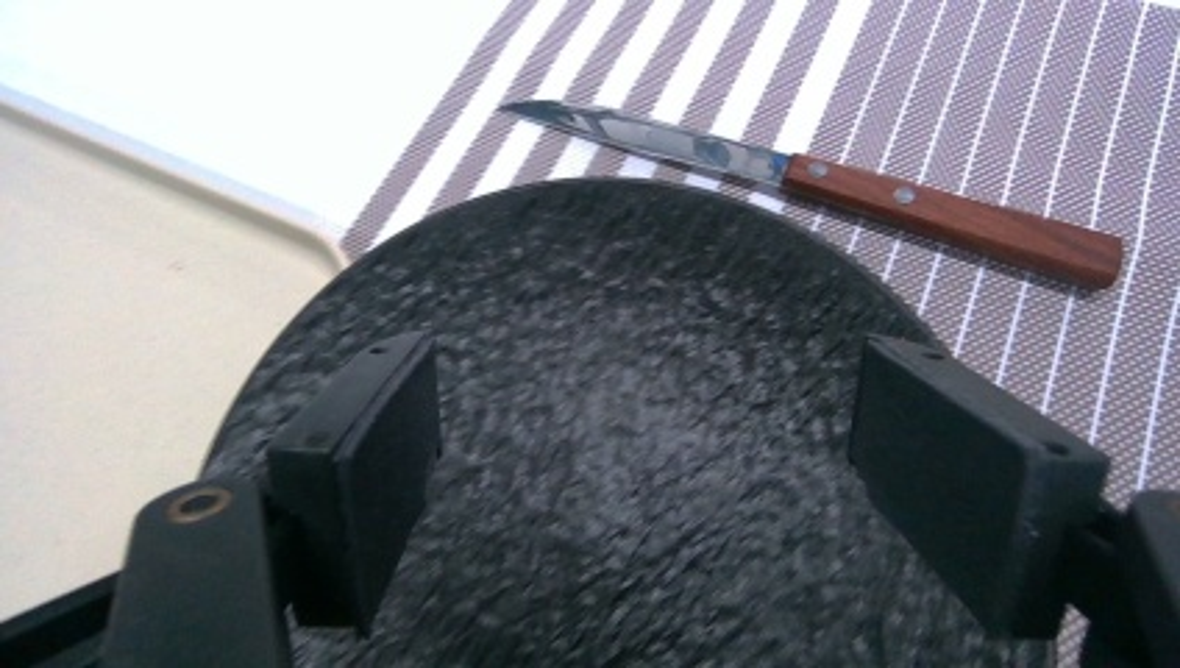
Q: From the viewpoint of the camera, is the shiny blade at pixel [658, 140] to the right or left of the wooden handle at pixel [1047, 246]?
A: Left
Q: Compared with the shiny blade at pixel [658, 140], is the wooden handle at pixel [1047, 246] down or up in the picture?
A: Down
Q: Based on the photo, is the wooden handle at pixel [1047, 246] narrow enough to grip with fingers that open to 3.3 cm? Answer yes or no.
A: Yes
